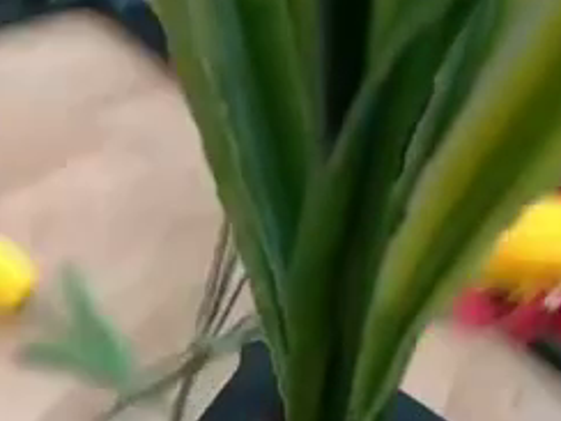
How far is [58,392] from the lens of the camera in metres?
0.453

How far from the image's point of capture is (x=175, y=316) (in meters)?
0.556

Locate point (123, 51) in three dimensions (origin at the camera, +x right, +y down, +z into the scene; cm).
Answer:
(-16.9, -16.8, 79.3)

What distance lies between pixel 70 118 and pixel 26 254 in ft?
0.593

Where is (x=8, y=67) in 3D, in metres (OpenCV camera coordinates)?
(-0.247, -0.129, 0.664)

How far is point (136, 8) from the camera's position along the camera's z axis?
0.849m

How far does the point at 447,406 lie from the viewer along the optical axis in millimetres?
665

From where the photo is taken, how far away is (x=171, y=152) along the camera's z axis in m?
0.706

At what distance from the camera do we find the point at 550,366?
81.2cm

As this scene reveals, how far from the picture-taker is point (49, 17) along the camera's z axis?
765 millimetres

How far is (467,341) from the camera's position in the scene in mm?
757

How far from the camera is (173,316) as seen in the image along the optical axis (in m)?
0.555

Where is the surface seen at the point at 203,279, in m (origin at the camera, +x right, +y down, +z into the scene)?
(-0.064, 0.057, 0.603)
